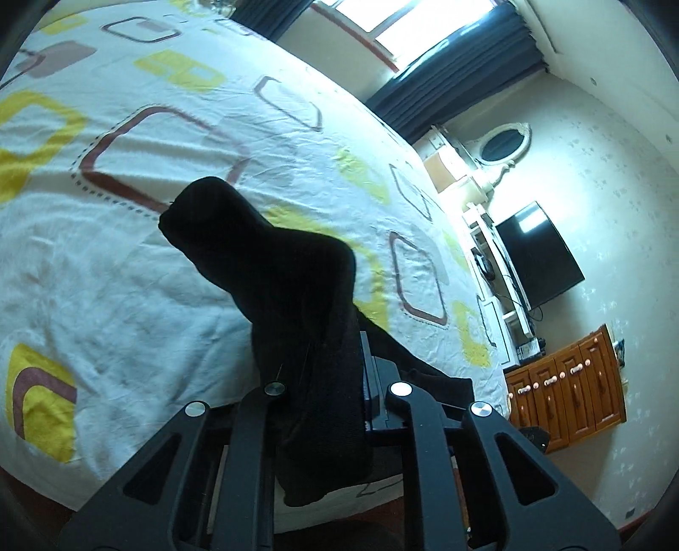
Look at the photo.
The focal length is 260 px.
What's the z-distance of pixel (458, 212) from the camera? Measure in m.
I'd say 2.22 m.
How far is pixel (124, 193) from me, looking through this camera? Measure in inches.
The camera is 8 in from pixel (124, 193).
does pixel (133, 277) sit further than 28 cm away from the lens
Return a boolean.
False
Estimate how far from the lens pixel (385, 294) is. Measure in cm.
That's 46 cm.
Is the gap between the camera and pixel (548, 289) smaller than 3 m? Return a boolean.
True
